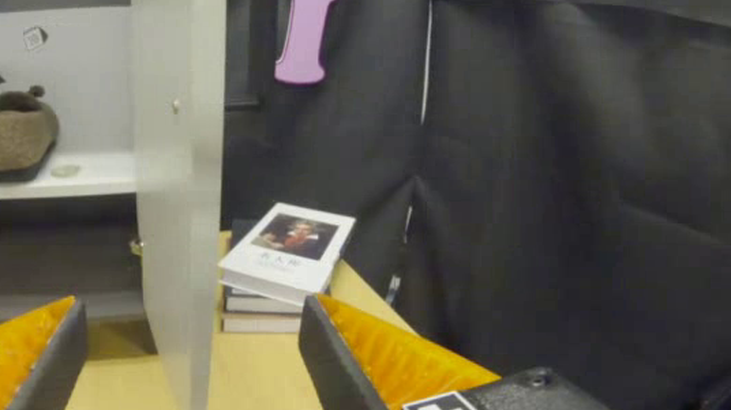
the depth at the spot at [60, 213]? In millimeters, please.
The estimated depth of the spot at [60, 213] from the camera is 615 mm.

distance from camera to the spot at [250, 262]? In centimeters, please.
The z-distance from the camera to the spot at [250, 262] is 69.4 cm.

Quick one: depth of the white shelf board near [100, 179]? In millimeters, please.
The depth of the white shelf board near [100, 179] is 405 mm.

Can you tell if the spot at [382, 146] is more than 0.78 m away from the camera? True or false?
true

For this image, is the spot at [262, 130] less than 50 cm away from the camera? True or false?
false

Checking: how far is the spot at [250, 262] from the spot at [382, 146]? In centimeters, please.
As the crow flies, the spot at [250, 262] to the spot at [382, 146] is 63.1 cm.

